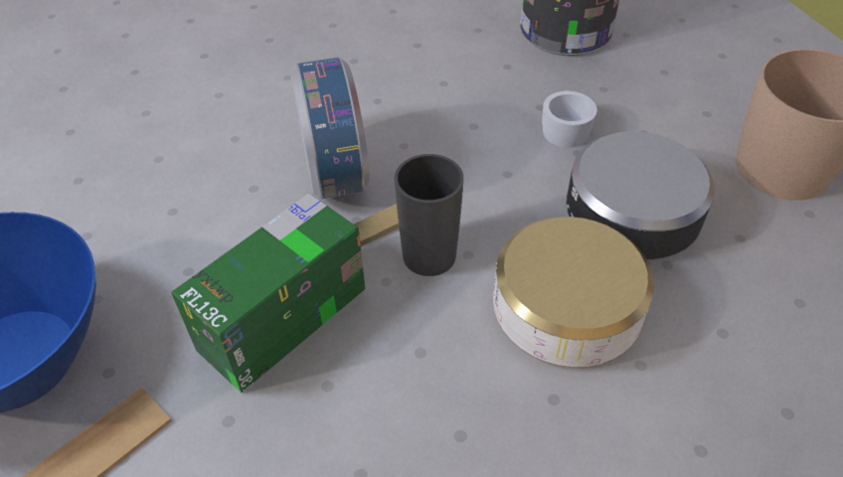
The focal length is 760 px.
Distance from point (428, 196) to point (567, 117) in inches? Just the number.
5.9
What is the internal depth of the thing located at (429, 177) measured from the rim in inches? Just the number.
2.5
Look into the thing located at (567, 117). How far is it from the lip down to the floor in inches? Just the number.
0.8
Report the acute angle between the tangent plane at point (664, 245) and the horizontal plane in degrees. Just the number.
90
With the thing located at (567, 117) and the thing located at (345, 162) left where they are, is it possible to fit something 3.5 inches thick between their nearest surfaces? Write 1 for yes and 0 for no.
1
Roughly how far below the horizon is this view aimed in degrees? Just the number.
49
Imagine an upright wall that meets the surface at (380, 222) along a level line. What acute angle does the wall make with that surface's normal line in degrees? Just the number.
0
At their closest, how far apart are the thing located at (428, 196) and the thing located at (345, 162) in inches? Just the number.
1.2
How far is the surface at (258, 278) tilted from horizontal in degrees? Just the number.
0
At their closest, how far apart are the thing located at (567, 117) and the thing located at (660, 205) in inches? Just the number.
0.9
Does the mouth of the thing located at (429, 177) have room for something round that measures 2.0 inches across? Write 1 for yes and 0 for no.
0
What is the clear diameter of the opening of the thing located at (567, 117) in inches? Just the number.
1.1
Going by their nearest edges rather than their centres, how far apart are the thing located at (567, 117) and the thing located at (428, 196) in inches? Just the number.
4.4
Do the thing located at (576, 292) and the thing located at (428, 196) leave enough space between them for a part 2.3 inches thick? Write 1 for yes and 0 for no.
0
